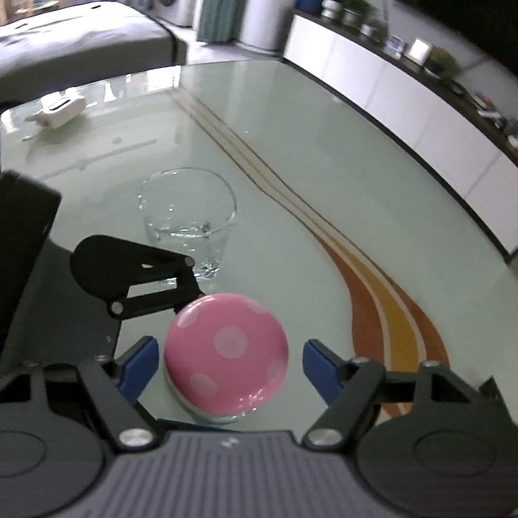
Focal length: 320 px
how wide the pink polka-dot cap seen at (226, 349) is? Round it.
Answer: Roughly 0.06 meters.
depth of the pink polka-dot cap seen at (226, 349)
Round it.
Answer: It's roughly 0.15 meters from the lens.
